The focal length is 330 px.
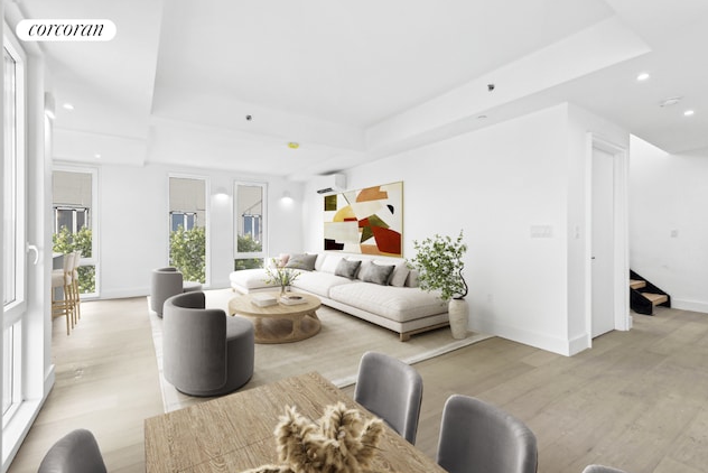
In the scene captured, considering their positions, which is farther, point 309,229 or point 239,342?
point 309,229

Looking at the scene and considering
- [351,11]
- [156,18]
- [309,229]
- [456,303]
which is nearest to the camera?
[156,18]

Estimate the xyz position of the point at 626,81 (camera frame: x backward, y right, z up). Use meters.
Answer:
(-2.91, 2.37, 1.35)

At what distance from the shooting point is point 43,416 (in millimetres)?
2284

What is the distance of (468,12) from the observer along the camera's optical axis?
2.49m

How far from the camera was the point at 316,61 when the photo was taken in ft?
10.4

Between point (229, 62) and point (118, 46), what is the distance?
3.30ft

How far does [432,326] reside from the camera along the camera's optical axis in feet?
13.2

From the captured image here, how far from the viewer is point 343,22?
2.61 m

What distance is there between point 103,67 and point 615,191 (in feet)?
18.1

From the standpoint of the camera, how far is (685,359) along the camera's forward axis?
3252 millimetres

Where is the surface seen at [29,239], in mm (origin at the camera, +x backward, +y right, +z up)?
(-2399, -2341, -20)

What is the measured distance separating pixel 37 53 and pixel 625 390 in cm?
505

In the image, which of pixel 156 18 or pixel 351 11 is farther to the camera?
pixel 351 11

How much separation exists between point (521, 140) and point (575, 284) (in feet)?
5.40

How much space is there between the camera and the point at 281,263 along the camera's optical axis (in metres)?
6.87

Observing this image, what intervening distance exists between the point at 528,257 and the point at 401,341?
1686mm

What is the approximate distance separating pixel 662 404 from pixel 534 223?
72.1 inches

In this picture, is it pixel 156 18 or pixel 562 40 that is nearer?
pixel 156 18

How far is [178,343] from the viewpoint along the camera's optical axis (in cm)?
248

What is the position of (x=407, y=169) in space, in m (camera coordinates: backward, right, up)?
(-5.26, 0.84, 1.05)

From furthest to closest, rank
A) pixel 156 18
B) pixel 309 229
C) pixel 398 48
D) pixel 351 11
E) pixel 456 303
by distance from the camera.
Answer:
pixel 309 229 > pixel 456 303 > pixel 398 48 > pixel 351 11 > pixel 156 18

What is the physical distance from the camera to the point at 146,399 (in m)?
2.51
